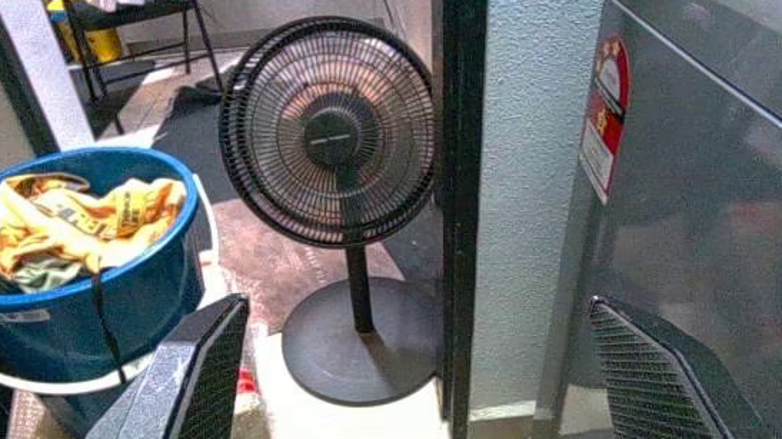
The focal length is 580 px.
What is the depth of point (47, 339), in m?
0.548
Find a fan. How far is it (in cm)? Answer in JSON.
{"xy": [325, 122], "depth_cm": 80.6}
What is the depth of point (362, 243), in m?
0.851
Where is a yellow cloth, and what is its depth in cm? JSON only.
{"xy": [36, 215], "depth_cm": 66.9}
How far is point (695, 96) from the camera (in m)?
0.305
